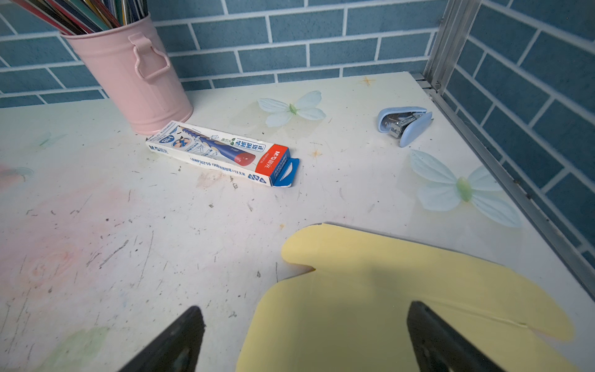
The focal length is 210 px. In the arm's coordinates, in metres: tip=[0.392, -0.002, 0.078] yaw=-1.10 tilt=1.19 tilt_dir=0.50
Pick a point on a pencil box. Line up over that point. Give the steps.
Pencil box: pixel (219, 151)
Going straight down, the gripper lands at: (307, 340)
Error right in the image ≈ -0.099 m
Error up in the image ≈ 0.180 m
Image right, in the arm's axes = (cos(yaw), sin(yaw)) = (cos(-1.10), sin(-1.10)) = (0.454, -0.891)
Image up, in the arm's axes = (-sin(yaw), cos(yaw)) = (0.891, 0.454)
Move = error right × image right + error up × image up = -0.099 × (0.454, -0.891) + 0.180 × (0.891, 0.454) = (0.115, 0.170) m
New position = tip + move = (0.392, -0.002) + (0.115, 0.170) = (0.507, 0.168) m
Length of the move = √(0.115² + 0.170²) = 0.205 m
Lined up already (within 0.02 m)? 0.205 ≥ 0.02, so no
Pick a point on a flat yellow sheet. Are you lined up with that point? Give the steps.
Flat yellow sheet: pixel (370, 290)
Going straight down, the gripper lands at: (307, 340)
Error right in the image ≈ 0.049 m
Error up in the image ≈ 0.029 m
Image right, in the arm's axes = (cos(yaw), sin(yaw)) = (cos(-1.10), sin(-1.10)) = (0.454, -0.891)
Image up, in the arm's axes = (-sin(yaw), cos(yaw)) = (0.891, 0.454)
Move = error right × image right + error up × image up = 0.049 × (0.454, -0.891) + 0.029 × (0.891, 0.454) = (0.048, -0.030) m
New position = tip + move = (0.392, -0.002) + (0.048, -0.030) = (0.440, -0.032) m
Length of the move = √(0.048² + (-0.030)²) = 0.057 m
Lined up (within 0.02 m)? 0.057 ≥ 0.02, so no
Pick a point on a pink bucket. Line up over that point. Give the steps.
Pink bucket: pixel (138, 80)
Going straight down, the gripper lands at: (307, 340)
Error right in the image ≈ -0.199 m
Error up in the image ≈ 0.247 m
Image right, in the arm's axes = (cos(yaw), sin(yaw)) = (cos(-1.10), sin(-1.10)) = (0.454, -0.891)
Image up, in the arm's axes = (-sin(yaw), cos(yaw)) = (0.891, 0.454)
Move = error right × image right + error up × image up = -0.199 × (0.454, -0.891) + 0.247 × (0.891, 0.454) = (0.130, 0.289) m
New position = tip + move = (0.392, -0.002) + (0.130, 0.289) = (0.522, 0.287) m
Length of the move = √(0.130² + 0.289²) = 0.317 m
Lined up already (within 0.02 m)? 0.317 ≥ 0.02, so no
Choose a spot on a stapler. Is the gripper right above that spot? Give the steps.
Stapler: pixel (403, 123)
Going straight down, the gripper lands at: (307, 340)
Error right in the image ≈ 0.124 m
Error up in the image ≈ 0.203 m
Image right, in the arm's axes = (cos(yaw), sin(yaw)) = (cos(-1.10), sin(-1.10)) = (0.454, -0.891)
Image up, in the arm's axes = (-sin(yaw), cos(yaw)) = (0.891, 0.454)
Move = error right × image right + error up × image up = 0.124 × (0.454, -0.891) + 0.203 × (0.891, 0.454) = (0.237, -0.018) m
New position = tip + move = (0.392, -0.002) + (0.237, -0.018) = (0.629, -0.020) m
Length of the move = √(0.237² + (-0.018)²) = 0.238 m
Lined up (within 0.02 m)? 0.238 ≥ 0.02, so no
